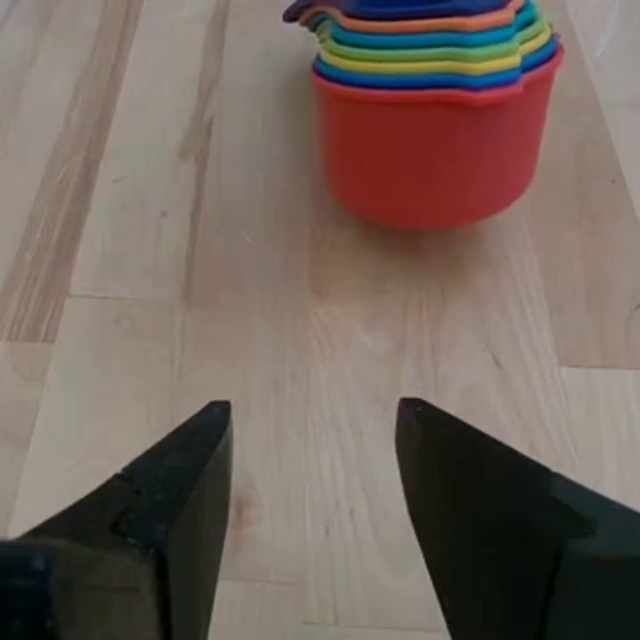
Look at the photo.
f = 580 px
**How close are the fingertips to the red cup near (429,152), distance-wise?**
4.8 in.

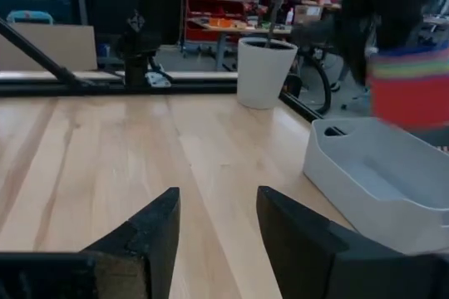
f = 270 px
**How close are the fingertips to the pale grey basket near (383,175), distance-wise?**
17.1 in.

